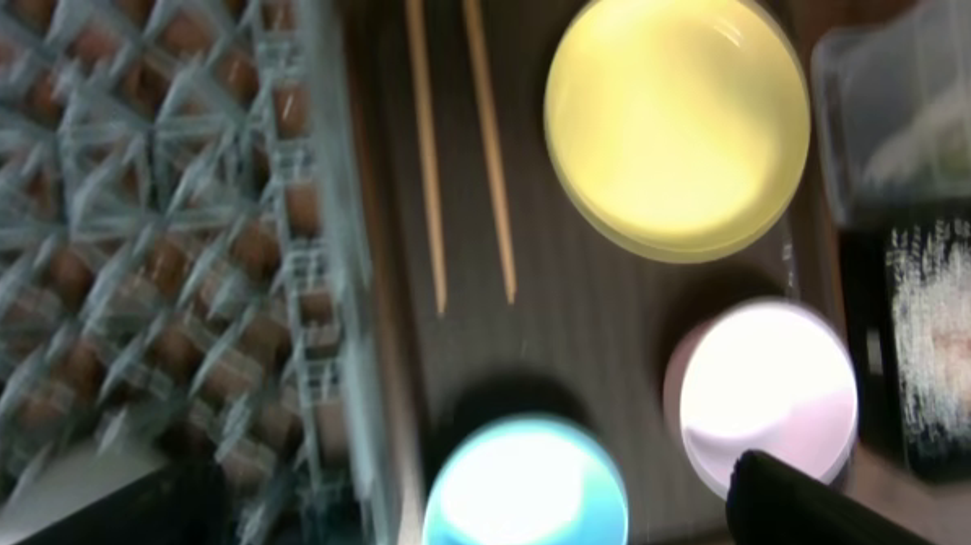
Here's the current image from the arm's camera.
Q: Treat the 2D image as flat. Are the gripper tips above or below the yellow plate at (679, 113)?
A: Below.
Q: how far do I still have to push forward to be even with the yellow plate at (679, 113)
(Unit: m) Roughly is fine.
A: About 0.30 meters.
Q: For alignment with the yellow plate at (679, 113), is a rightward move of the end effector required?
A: Yes.
